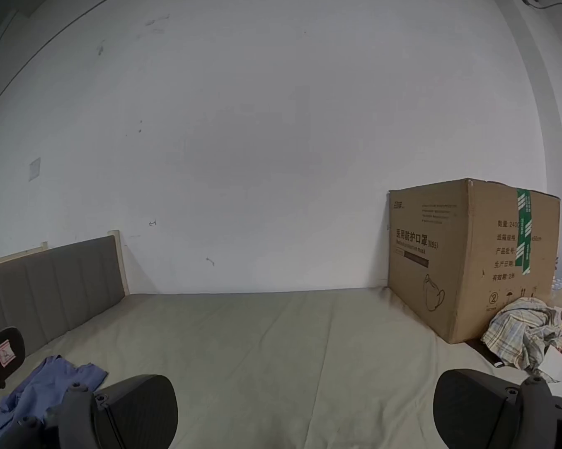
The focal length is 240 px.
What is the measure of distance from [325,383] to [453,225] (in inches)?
22.09

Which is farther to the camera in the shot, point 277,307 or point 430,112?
point 430,112

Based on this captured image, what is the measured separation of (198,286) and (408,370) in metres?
1.065

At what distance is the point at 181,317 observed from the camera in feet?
2.832

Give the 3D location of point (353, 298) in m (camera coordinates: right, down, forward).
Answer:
(0.321, 0.326, 0.979)

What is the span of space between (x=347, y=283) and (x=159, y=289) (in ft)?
3.437

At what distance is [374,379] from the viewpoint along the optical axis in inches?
17.05

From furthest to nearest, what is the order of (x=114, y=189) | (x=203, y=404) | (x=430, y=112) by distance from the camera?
1. (x=114, y=189)
2. (x=430, y=112)
3. (x=203, y=404)

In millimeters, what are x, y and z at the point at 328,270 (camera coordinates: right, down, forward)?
(231, 226, 1130)

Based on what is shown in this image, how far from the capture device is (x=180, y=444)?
0.893 ft

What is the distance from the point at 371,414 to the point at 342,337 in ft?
1.057

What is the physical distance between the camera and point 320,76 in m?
1.062

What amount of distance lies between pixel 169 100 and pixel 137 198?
22.40 inches

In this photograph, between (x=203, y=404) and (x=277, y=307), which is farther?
(x=277, y=307)

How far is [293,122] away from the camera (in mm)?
1096

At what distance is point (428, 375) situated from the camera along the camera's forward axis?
1.325ft

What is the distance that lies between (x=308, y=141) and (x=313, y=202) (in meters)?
0.301

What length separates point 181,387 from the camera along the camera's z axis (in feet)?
1.442

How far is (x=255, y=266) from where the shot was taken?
3.799 feet

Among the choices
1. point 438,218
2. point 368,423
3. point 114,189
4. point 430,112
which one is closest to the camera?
point 368,423

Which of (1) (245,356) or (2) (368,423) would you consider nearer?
(2) (368,423)

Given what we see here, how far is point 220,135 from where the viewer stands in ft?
3.716

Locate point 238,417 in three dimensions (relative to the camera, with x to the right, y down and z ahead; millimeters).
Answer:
(-96, 373, 354)
